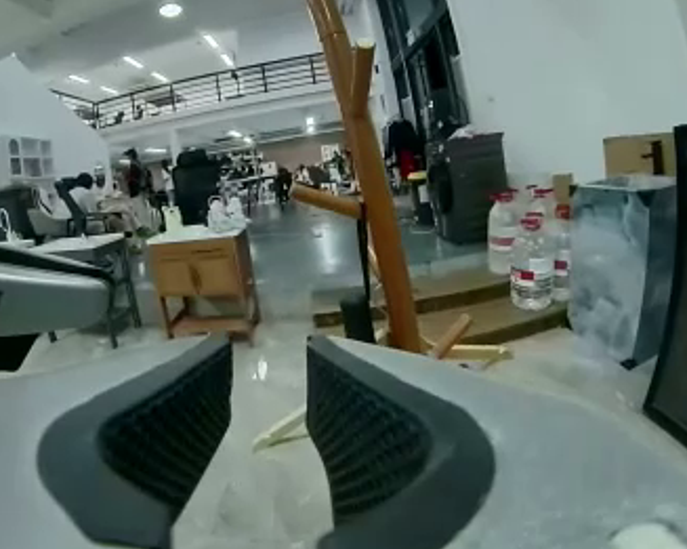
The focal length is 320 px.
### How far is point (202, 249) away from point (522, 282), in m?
That's roughly 1.85 m.

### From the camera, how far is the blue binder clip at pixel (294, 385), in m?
I don't see any blue binder clip in this image.

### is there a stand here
Yes

